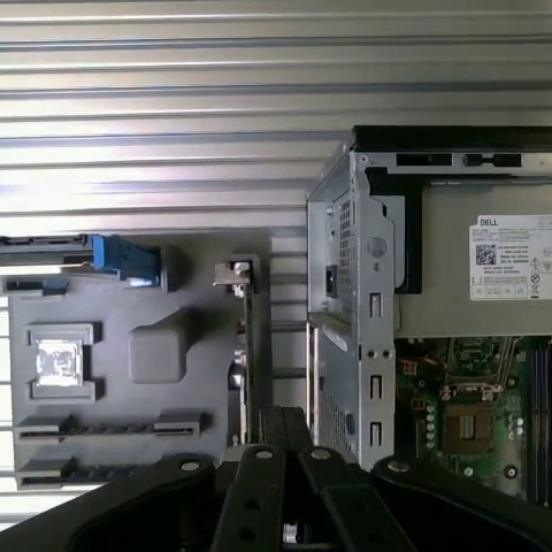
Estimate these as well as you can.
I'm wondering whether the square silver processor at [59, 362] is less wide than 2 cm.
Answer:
No
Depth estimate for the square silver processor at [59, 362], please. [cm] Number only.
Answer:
36
